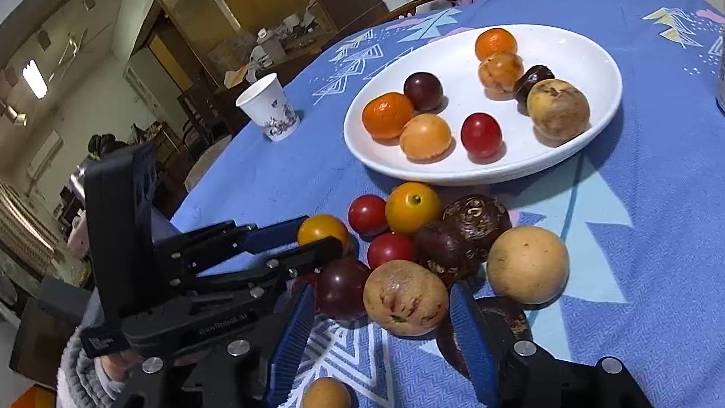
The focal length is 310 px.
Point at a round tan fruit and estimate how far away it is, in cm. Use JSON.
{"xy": [405, 297], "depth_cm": 14.0}
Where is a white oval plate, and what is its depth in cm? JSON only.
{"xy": [575, 59], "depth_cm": 22.9}
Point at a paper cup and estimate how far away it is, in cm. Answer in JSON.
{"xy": [263, 102], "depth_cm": 38.1}
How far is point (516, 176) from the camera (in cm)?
17.4
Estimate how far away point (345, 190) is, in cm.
27.8
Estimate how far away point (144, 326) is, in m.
0.109
